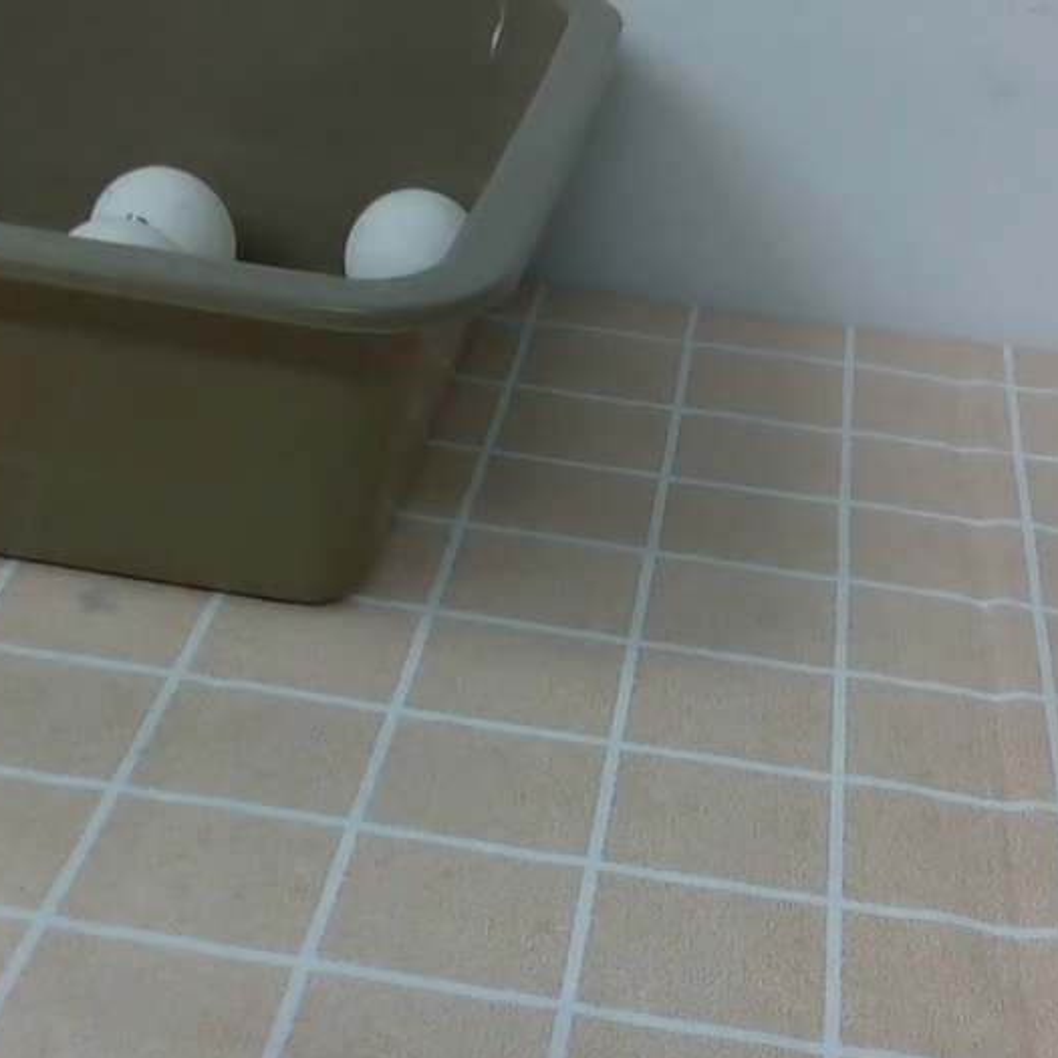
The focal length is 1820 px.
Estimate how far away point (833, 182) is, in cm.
54.5
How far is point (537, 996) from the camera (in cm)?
32.6
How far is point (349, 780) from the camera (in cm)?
36.9
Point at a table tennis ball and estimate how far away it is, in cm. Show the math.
Pixel: (158, 194)
Edges: (109, 186), (235, 229)
Span in pixels = √((235 - 109)² + (229 - 186)²) = 133 px
Actual span ≈ 3.6 cm
Depth = focal length · actual span / span in pixels = 1820 · 3.6 / 133 = 49.3 cm
